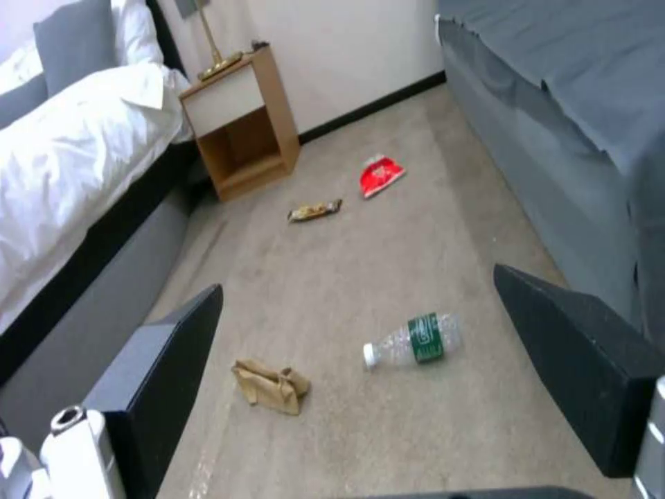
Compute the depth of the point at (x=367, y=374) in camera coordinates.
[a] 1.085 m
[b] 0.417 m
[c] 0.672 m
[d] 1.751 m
[c]

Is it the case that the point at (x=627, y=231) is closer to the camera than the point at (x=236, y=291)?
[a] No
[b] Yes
[b]

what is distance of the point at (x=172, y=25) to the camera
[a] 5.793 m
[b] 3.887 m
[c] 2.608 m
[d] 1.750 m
[d]

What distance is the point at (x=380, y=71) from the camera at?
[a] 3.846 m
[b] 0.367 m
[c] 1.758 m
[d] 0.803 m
[c]

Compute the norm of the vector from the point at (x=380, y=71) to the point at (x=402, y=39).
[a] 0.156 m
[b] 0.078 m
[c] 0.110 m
[a]

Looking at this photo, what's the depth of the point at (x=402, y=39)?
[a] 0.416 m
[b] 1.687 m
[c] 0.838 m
[b]

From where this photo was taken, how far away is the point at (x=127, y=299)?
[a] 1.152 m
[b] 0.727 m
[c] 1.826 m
[a]

